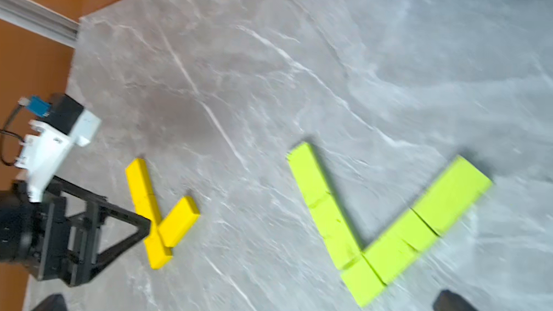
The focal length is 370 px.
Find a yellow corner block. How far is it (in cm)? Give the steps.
Position in the image: (178, 222)
Edge pixels: (162, 241), (194, 202)
Size in the image = √((194 - 162)² + (241 - 202)²) = 50 px
Physical size ≈ 7.0 cm
Distance = focal length × physical size / size in the image = 370 × 7.0 / 50 = 51.8 cm
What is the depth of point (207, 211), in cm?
48.7
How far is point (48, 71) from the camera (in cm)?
79.7
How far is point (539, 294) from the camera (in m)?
0.277
